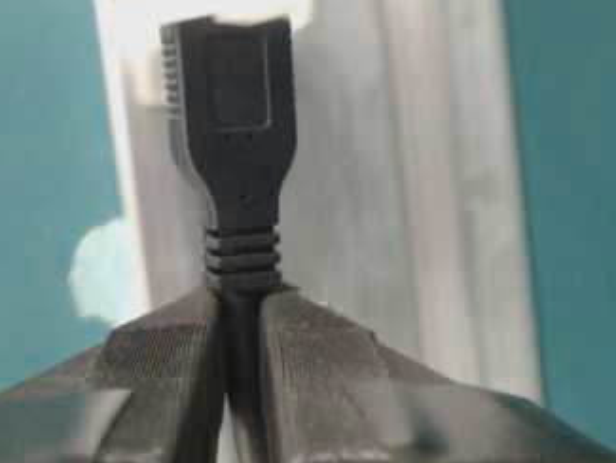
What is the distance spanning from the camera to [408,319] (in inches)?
7.70

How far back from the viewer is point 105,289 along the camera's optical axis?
206 millimetres

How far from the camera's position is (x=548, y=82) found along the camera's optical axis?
0.217 metres

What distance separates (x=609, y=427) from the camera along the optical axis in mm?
222

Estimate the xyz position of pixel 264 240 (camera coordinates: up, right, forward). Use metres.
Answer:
(-0.001, -0.005, 0.154)

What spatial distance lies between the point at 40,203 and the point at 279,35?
0.227 ft

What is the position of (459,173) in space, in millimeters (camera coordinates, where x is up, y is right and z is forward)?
(9, 24, 195)

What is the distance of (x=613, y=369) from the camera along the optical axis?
22.1cm

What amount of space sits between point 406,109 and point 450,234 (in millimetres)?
21

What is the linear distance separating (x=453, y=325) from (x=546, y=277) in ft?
0.098

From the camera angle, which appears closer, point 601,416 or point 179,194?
point 179,194

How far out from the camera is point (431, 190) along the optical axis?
195 millimetres

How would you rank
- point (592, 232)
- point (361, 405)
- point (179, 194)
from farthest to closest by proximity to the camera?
point (592, 232) → point (179, 194) → point (361, 405)

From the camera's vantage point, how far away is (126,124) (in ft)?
0.651

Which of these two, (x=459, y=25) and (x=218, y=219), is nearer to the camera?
(x=218, y=219)

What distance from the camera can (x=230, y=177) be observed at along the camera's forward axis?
152 mm

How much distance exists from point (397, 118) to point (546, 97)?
1.43 inches

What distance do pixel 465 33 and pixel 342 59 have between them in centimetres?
2.0

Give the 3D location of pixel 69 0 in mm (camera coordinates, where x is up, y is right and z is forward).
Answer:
(38, -39, 203)

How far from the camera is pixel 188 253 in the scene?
194 mm

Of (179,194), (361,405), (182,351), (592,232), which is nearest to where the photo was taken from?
(361,405)

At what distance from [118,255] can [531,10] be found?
82mm

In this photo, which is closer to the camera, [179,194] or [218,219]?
[218,219]
